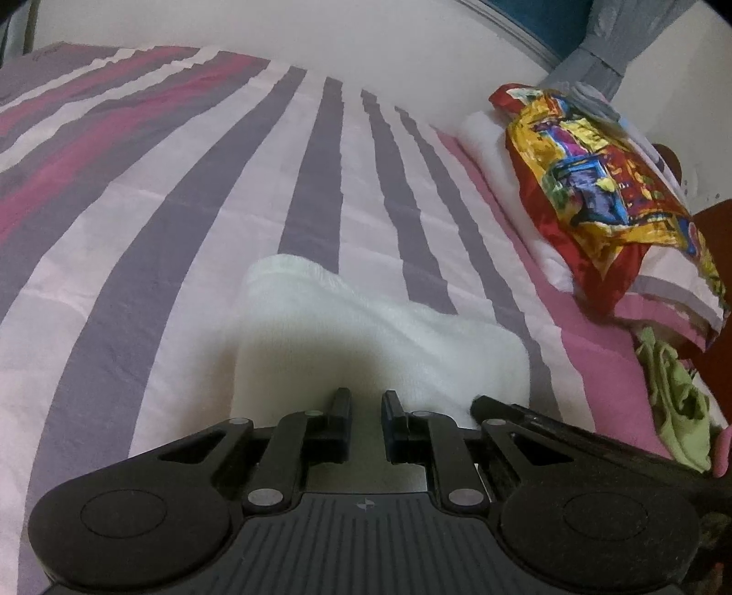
Question: How far does the camera sit from the spot at (262, 58)?
Answer: I'd estimate 27.3 inches.

Question: Looking at this photo, what's the depth of the spot at (113, 348)?
Answer: Roughly 5.6 inches from the viewpoint.

Question: What's the 3D distance the spot at (231, 289) to the spot at (262, 58)?
Answer: About 33.7 inches.

Question: Which one is closer up, the spot at (443, 157) or the spot at (281, 302)?
Answer: The spot at (281, 302).

Question: Please determine how far apart the spot at (305, 73) and the spot at (113, 348) are.
Answer: Roughly 33.5 inches in a straight line.

